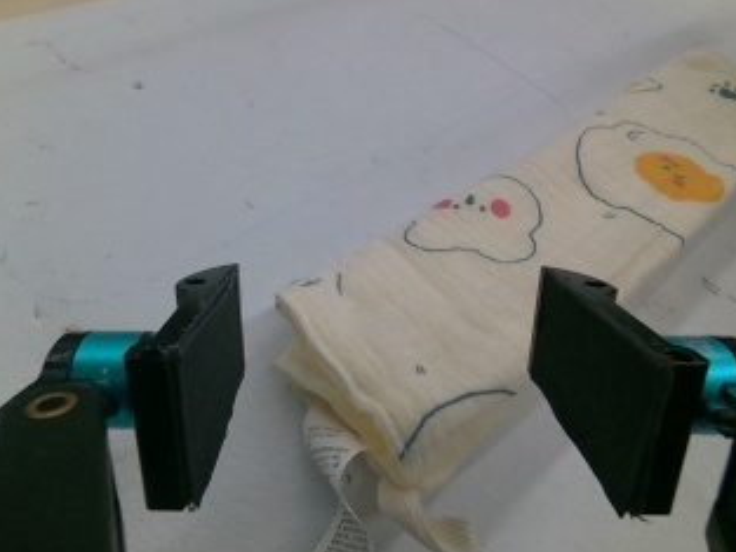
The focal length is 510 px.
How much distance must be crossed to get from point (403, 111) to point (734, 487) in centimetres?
23.9

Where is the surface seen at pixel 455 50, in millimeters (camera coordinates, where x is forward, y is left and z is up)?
(321, -54, 141)

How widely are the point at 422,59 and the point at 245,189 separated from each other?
0.15m

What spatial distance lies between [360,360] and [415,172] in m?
0.13

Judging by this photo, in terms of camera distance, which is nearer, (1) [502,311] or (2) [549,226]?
(1) [502,311]

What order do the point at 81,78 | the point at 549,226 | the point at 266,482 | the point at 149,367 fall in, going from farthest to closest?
the point at 81,78
the point at 549,226
the point at 266,482
the point at 149,367

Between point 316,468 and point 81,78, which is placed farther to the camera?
point 81,78

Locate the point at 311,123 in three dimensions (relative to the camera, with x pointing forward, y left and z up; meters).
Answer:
(0.257, 0.029, 0.077)

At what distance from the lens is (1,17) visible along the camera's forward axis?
276 mm

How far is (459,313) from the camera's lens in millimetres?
163

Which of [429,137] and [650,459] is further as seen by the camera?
[429,137]

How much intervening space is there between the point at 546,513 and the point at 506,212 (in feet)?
0.34

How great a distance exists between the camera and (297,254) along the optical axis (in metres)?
0.20

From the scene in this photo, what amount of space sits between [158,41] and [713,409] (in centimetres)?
30.7

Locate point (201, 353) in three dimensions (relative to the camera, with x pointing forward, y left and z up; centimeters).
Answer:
(7.7, 2.6, -1.2)

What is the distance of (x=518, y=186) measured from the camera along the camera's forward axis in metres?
0.21

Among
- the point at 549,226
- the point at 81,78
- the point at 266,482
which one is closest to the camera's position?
the point at 266,482

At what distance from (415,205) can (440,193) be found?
0.051 feet

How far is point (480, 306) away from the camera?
16.6 centimetres

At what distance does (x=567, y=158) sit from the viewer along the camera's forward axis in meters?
0.22

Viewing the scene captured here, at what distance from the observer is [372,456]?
0.448ft

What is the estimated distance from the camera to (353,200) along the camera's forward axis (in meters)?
0.23

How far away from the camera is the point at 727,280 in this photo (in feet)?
0.76
